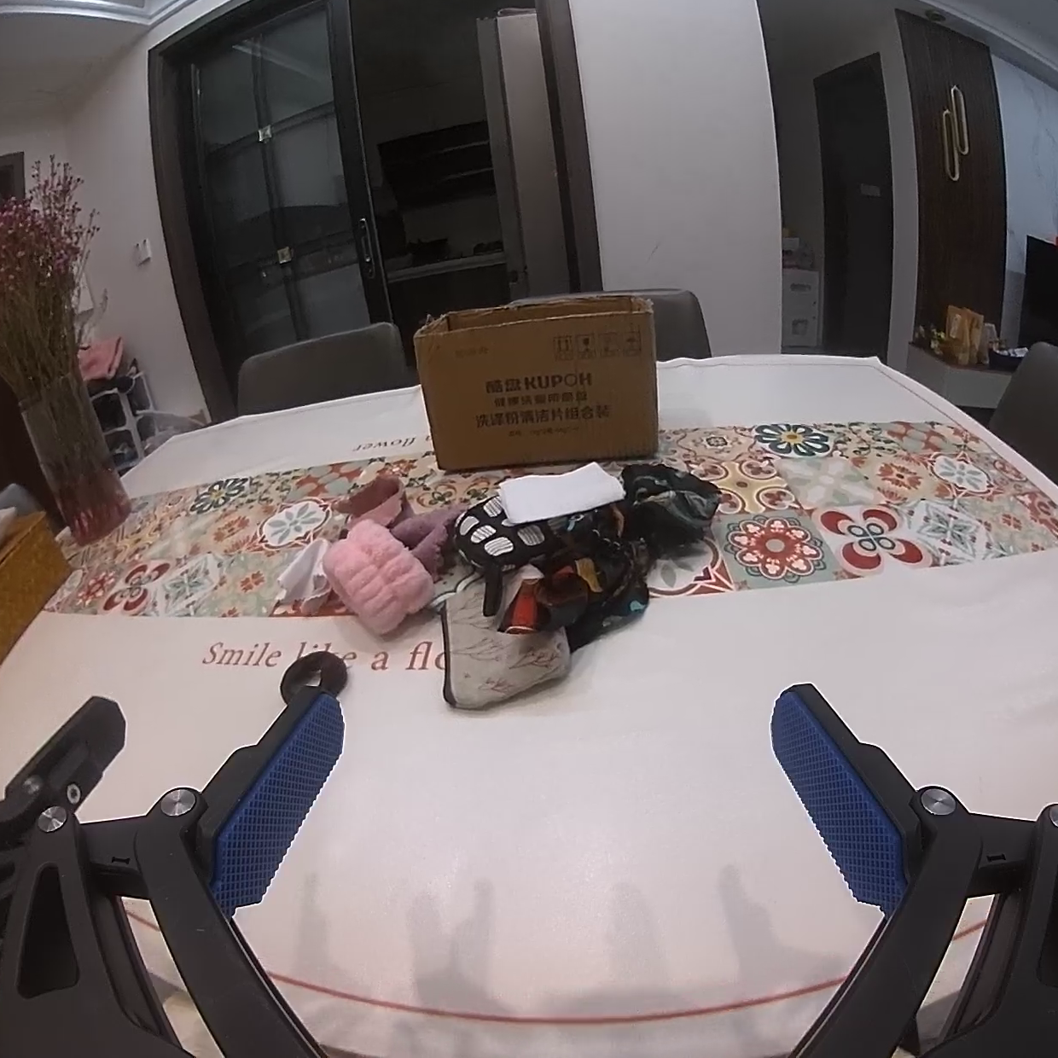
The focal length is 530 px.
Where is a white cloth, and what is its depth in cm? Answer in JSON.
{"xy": [527, 497], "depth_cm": 37.0}
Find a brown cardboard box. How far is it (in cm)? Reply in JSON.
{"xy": [550, 381], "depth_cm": 48.9}
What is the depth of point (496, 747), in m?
0.272
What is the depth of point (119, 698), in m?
0.309
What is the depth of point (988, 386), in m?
1.854
